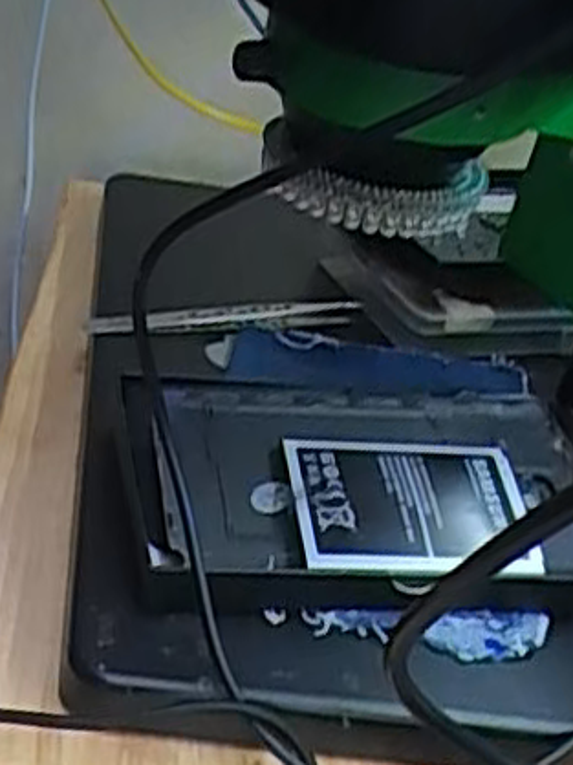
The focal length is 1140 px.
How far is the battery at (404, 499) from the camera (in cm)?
36.9
